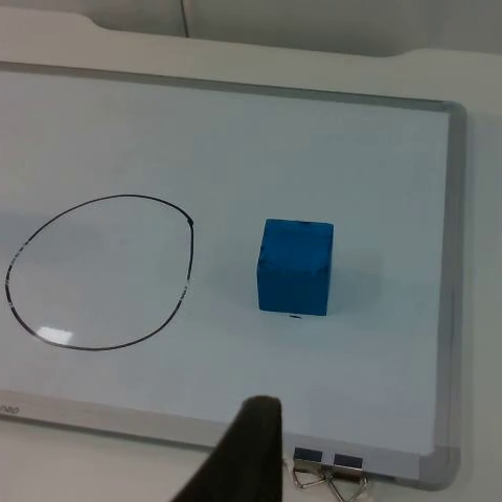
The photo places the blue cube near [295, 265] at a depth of 17.0 inches.
